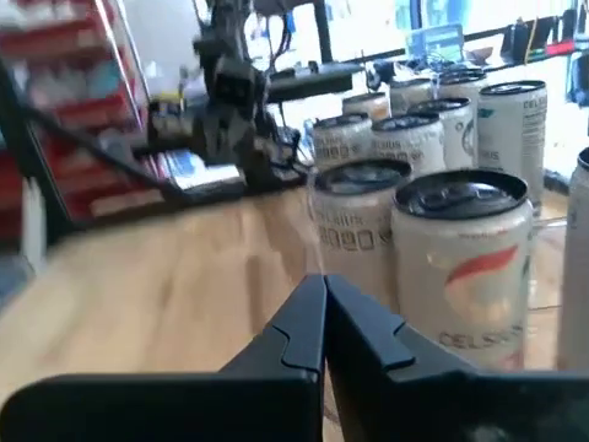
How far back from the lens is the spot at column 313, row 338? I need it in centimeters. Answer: Approx. 6.9 centimeters
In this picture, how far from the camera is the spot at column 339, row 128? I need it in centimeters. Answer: Approx. 35.3 centimeters
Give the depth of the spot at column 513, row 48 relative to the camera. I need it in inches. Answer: Approx. 92.5 inches
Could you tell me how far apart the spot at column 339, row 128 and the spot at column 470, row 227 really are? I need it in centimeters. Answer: Approx. 22.5 centimeters
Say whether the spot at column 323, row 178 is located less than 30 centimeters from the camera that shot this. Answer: Yes
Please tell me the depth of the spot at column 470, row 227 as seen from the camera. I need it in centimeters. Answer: Approx. 14.5 centimeters
